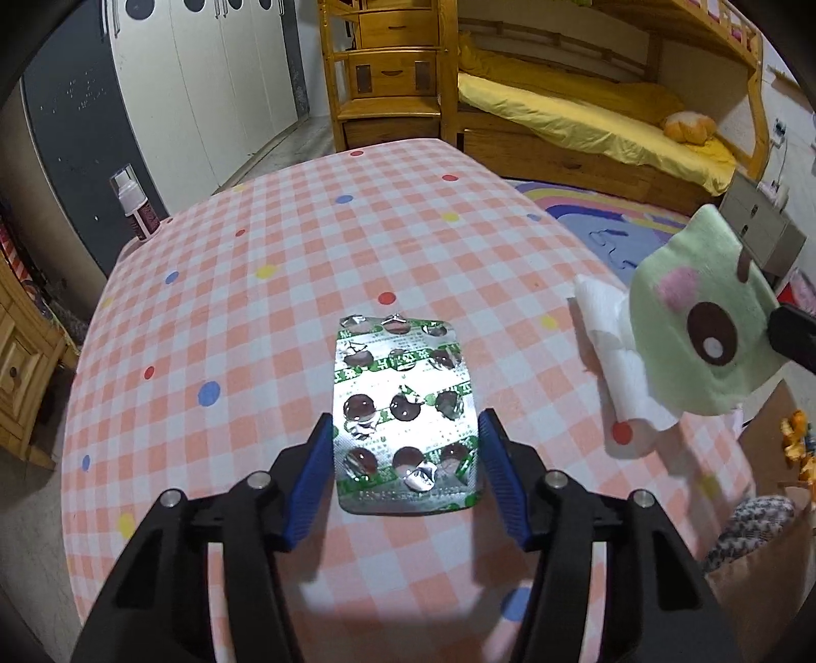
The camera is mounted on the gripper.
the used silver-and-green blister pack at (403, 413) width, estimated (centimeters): 5.6
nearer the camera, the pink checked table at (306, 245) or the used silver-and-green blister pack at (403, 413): used silver-and-green blister pack
